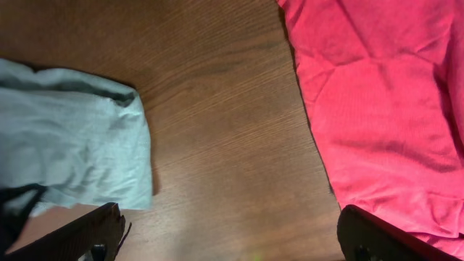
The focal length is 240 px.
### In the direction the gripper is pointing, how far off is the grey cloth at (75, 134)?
20.7 cm from the fingertips.

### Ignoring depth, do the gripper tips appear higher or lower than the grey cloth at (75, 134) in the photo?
In the photo, the gripper tips appear lower than the grey cloth at (75, 134).

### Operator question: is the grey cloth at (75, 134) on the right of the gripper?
No

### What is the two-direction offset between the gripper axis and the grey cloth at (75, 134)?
Shift 20.7 cm left and 6.4 cm down.

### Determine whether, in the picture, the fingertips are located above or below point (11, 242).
In the picture, the fingertips are above point (11, 242).

